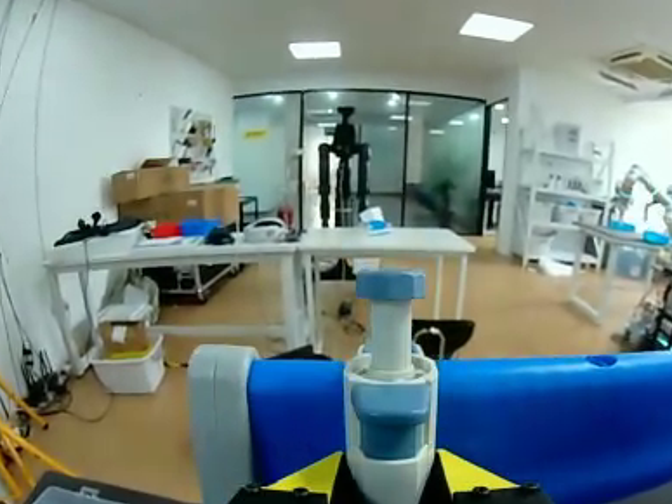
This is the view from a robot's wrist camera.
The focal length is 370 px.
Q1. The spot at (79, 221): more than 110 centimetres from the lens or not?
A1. yep

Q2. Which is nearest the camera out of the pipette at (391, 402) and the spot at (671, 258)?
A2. the pipette at (391, 402)

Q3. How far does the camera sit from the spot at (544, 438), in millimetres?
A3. approximately 106 millimetres

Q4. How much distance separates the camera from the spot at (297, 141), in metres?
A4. approximately 5.592 metres

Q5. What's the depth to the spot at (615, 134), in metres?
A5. approximately 3.686 metres

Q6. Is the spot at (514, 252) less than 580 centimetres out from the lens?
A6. yep

